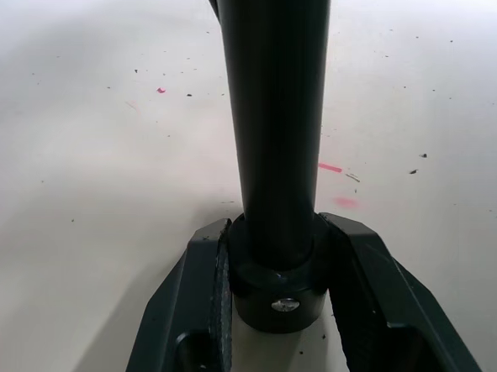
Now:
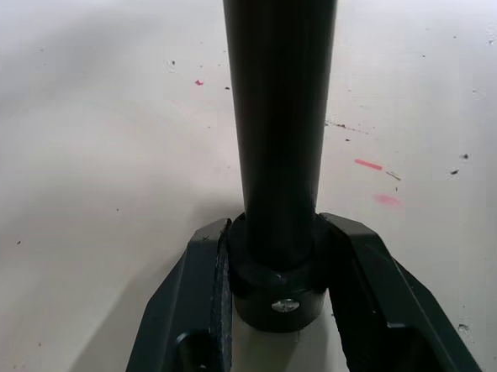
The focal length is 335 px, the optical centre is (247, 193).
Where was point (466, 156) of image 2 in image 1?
[425, 155]
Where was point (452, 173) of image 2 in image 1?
[410, 173]
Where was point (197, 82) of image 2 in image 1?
[159, 90]
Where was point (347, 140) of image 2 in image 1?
hidden
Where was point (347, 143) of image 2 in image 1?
hidden
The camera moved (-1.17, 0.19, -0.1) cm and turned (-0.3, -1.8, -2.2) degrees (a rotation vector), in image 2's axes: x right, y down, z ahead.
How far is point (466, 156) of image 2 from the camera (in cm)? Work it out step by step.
In image 1: (425, 155)
Lens distortion: small
With the camera's turn undone = (425, 155) rotated by (0.3, 1.8, 2.2) degrees = (440, 160)
Parallax in x = 440 - 466 = -26 px
Pixels from centre = 440 - 247 = 193 px
Depth = (focal length * move right - pixels from centre * move ahead) / parallax = (335 * (-1.17) - 193 * (-0.1)) / (-26) = (-391.95 - (-19.3)) / (-26) = -372.65 / (-26) = 14.3 cm
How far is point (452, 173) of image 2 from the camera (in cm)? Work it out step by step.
In image 1: (410, 173)
Lens distortion: small
With the camera's turn undone = (410, 173) rotated by (0.3, 1.8, 2.2) degrees = (424, 177)
Parallax in x = 424 - 452 = -28 px
Pixels from centre = 424 - 247 = 177 px
Depth = (focal length * move right - pixels from centre * move ahead) / parallax = (335 * (-1.17) - 177 * (-0.1)) / (-28) = (-391.95 - (-17.7)) / (-28) = -374.25 / (-28) = 13.4 cm
